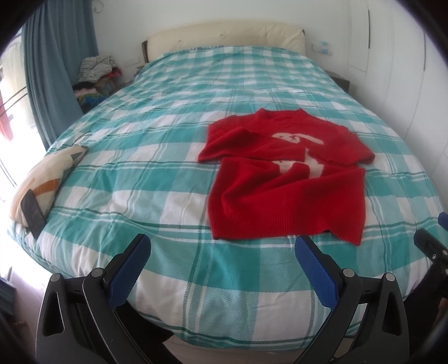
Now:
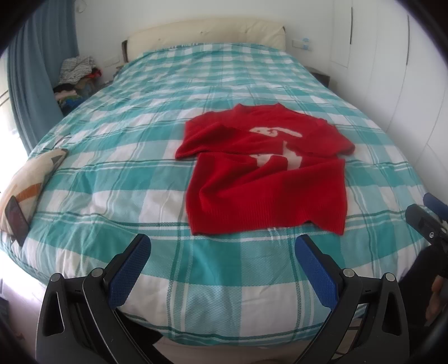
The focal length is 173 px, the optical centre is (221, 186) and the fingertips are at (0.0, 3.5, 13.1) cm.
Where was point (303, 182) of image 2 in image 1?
[324, 191]
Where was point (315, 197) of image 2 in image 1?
[334, 206]
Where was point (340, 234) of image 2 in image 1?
[357, 244]
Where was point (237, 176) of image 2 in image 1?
[259, 183]
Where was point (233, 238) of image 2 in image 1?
[253, 244]
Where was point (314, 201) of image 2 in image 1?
[334, 210]
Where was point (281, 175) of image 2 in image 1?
[302, 183]
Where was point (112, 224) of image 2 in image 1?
[132, 224]
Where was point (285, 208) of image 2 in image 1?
[305, 216]
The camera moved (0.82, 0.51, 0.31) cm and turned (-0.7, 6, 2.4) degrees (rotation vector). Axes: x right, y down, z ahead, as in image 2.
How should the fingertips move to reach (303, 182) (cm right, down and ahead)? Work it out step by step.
In image 1: (324, 191)
Lens distortion: too large to triangulate
Depth ≈ 29.0 cm
Right of the camera ≈ 14.9 cm
Down from the camera ≈ -0.6 cm
From the fingertips = (right, down, depth) - fingertips = (14.9, -0.6, 29.0) - (0.0, 3.5, 13.1) = (14.9, -4.1, 15.9) cm
If I closed now, would that point be between the fingertips? no
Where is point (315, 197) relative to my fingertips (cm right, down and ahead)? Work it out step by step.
In image 1: (334, 206)
Lens distortion: too large to triangulate
Depth ≈ 27.8 cm
Right of the camera ≈ 16.8 cm
Down from the camera ≈ 2.1 cm
From the fingertips = (right, down, depth) - fingertips = (16.8, 2.1, 27.8) - (0.0, 3.5, 13.1) = (16.8, -1.4, 14.7) cm
If I closed now, would that point be between the fingertips? no
